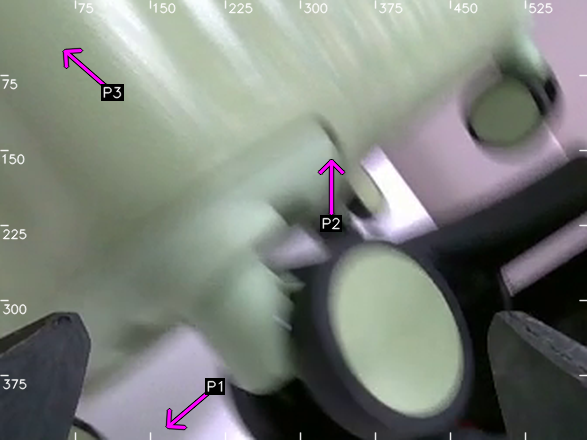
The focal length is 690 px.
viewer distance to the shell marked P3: 0.171 m.
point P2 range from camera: 0.209 m.
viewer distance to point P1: 0.397 m.
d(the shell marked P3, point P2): 0.081 m.
